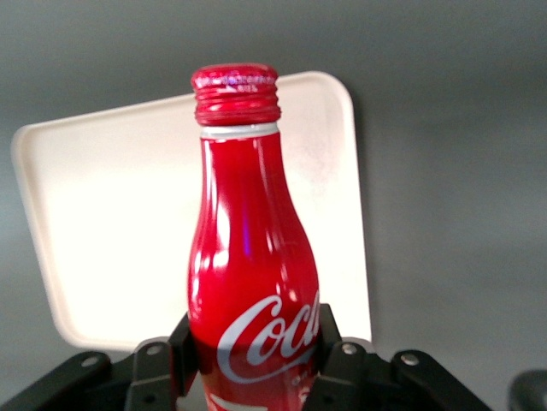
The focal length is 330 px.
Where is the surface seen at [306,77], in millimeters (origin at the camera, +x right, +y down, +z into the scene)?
(26, -114, 292)

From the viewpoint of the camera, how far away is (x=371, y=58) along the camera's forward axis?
277 millimetres

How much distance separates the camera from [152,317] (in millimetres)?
374

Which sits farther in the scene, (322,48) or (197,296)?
(322,48)

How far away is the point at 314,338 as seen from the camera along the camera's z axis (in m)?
0.122

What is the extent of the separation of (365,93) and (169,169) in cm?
20.4

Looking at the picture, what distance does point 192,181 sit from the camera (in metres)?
0.335

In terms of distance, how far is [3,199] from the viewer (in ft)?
1.321

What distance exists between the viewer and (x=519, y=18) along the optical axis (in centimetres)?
24.6

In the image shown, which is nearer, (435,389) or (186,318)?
(435,389)

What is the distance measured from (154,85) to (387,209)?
25.8 centimetres

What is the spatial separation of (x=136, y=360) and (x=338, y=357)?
0.206ft

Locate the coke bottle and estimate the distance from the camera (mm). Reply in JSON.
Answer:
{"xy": [252, 258], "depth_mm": 105}

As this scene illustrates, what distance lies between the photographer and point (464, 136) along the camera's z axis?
268mm

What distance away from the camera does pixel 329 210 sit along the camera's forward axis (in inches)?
11.99

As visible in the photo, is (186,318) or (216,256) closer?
(216,256)

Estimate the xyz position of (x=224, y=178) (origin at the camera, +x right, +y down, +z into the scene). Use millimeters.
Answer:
(-17, -9, 105)

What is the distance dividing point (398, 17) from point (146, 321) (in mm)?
396
